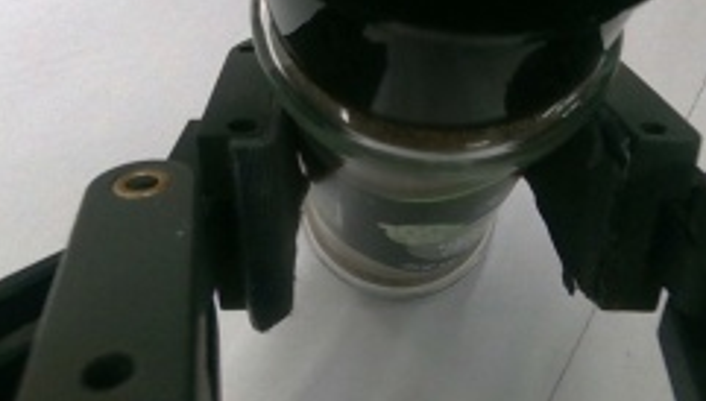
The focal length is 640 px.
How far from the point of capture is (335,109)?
6.0 centimetres

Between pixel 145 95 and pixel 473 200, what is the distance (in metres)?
0.107

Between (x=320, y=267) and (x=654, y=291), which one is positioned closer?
(x=654, y=291)

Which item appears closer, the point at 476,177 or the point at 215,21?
the point at 476,177

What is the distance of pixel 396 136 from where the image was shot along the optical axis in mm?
59

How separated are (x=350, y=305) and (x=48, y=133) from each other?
0.269ft

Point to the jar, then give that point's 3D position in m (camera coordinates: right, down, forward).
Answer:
(420, 95), at (0.006, -0.009, 0.052)

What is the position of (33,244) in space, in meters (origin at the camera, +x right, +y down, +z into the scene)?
(-0.070, 0.009, 0.143)

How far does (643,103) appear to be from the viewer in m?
0.065

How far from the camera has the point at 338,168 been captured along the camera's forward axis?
0.070m

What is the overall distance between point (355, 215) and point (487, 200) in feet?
0.059

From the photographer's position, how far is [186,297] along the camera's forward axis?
0.044 m

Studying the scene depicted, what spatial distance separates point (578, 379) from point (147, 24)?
0.131 m

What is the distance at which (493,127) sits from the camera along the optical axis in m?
0.057

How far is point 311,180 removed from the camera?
83 millimetres

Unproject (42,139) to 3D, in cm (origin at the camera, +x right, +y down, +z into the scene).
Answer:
(-7.3, -1.5, 15.1)

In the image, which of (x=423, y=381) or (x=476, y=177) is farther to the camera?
(x=423, y=381)

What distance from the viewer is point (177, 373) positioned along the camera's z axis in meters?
0.039
